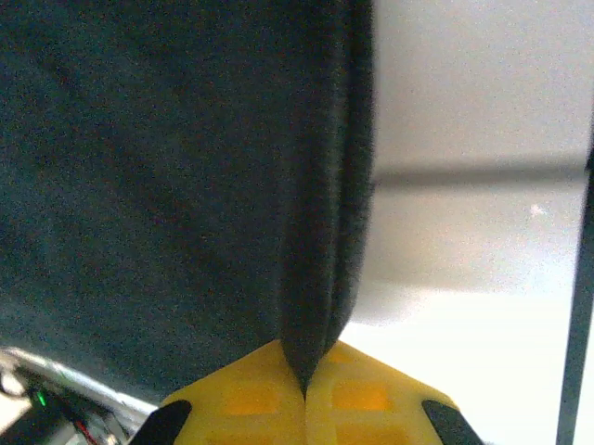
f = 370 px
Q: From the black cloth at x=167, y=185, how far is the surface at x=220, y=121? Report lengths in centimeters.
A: 3.5 centimeters
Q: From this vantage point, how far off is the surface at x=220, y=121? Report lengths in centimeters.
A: 10.0 centimeters
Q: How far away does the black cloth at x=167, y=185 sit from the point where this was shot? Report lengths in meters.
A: 0.122 meters
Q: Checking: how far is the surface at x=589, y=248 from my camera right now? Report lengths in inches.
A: 3.0 inches
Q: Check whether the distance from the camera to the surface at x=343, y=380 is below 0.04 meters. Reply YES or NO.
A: NO
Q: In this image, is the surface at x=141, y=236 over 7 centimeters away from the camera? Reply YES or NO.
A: YES
